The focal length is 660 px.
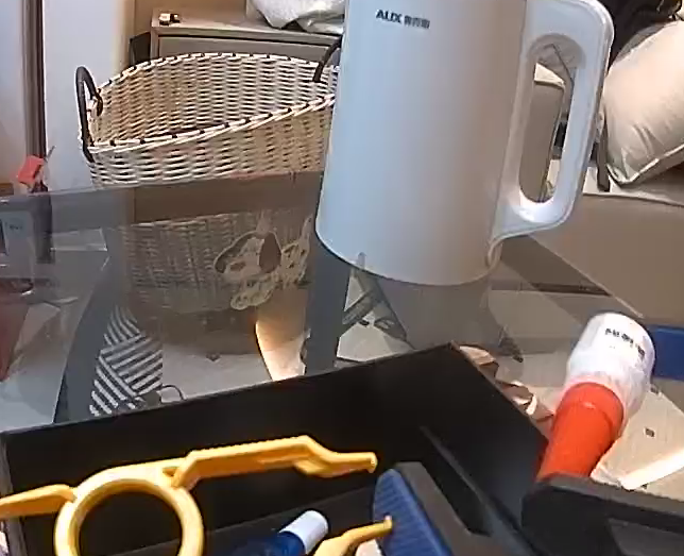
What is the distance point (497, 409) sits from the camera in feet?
0.82

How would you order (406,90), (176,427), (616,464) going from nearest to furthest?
(176,427) → (616,464) → (406,90)

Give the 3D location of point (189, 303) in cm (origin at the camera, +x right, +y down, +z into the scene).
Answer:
(-10.0, 1.7, 42.3)

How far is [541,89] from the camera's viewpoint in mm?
990

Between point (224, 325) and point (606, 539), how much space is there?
1.032 feet

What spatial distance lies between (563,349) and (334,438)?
0.779ft

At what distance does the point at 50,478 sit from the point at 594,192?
111.9cm

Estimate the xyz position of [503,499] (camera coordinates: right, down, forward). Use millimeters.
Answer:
(68, 86, 247)

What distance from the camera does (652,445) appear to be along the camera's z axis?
0.36m

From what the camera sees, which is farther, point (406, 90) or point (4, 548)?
point (406, 90)

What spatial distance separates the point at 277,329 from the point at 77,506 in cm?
29.7

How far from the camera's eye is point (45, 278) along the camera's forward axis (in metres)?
0.42

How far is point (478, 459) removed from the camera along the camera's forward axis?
0.852 feet

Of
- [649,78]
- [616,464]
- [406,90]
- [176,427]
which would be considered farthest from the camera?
[649,78]

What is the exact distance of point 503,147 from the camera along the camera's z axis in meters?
0.45

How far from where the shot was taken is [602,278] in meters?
1.22

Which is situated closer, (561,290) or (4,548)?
(4,548)

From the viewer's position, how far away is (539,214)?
18.33 inches

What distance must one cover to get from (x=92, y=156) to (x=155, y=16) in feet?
1.77

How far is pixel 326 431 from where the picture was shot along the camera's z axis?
251 millimetres

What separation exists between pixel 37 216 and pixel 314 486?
14.49 inches

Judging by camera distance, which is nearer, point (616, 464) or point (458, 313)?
point (616, 464)

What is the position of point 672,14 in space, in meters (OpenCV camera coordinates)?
(0.838, -0.619, 1.350)
